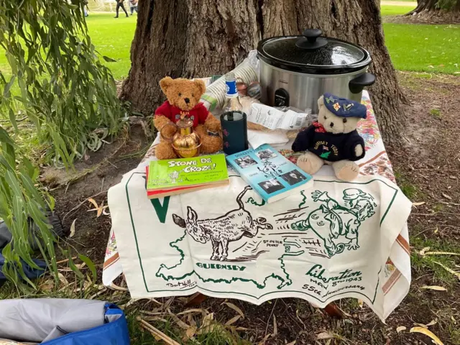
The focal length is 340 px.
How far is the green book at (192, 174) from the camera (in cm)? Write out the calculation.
Opposite edges: (147, 177), (226, 168)
Physical span ≈ 24.7 cm
Apparent span = √((226 - 147)² + (177 - 168)²) = 80 px
Depth = focal length × physical span / apparent span = 340 × 24.7 / 80 = 105.0 cm
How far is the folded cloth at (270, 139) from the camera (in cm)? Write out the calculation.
Opposite edges: (247, 138), (288, 141)
Physical span ≈ 14.9 cm
Apparent span = √((288 - 247)² + (141 - 138)²) = 41 px
Depth = focal length × physical span / apparent span = 340 × 14.9 / 41 = 123.6 cm
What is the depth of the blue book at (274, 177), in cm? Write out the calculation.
Opposite edges: (226, 156), (312, 183)
Physical span ≈ 27.8 cm
Apparent span = √((312 - 226)² + (183 - 156)²) = 90 px
Depth = focal length × physical span / apparent span = 340 × 27.8 / 90 = 105.0 cm
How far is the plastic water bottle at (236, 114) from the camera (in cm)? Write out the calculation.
Opposite edges: (229, 74), (236, 153)
Physical span ≈ 26.6 cm
Apparent span = √((236 - 229)² + (153 - 74)²) = 79 px
Depth = focal length × physical span / apparent span = 340 × 26.6 / 79 = 114.5 cm
